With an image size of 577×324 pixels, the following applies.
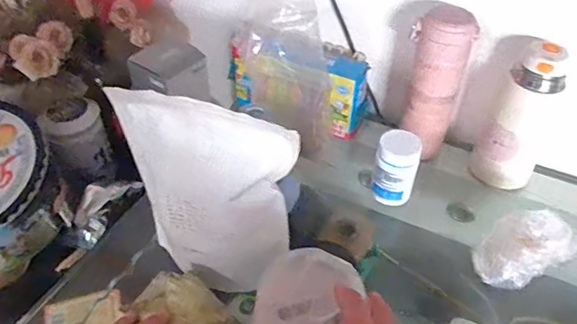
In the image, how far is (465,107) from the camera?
0.725 meters

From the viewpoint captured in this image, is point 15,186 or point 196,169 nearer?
point 196,169

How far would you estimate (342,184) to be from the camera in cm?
79.4

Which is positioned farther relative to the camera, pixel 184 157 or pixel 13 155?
pixel 13 155

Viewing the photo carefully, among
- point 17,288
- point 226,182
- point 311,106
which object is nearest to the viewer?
point 226,182

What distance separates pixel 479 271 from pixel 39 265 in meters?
0.664

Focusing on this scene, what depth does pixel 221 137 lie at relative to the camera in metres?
0.424

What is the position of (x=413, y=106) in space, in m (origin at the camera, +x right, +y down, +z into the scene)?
(0.166, -0.074, 0.660)

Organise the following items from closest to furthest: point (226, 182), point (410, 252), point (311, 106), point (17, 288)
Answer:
point (226, 182)
point (311, 106)
point (17, 288)
point (410, 252)

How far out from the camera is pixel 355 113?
28.49 inches

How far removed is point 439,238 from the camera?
905 mm

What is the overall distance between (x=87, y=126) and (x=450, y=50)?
1.936 ft

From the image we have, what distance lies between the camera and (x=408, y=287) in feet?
2.986

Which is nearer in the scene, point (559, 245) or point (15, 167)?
point (559, 245)

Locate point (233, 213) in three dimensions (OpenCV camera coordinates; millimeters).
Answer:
(-50, 47, 455)

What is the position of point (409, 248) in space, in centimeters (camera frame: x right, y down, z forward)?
(22.5, 16.1, 92.5)

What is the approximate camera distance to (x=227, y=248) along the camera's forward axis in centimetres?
48.7

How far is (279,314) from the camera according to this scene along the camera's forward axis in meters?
0.418

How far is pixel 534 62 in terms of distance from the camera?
0.566 metres

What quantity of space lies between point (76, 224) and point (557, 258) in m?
0.671

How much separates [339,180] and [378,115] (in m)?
0.123

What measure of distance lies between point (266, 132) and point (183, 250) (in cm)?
17.6

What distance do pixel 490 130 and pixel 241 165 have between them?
0.372m
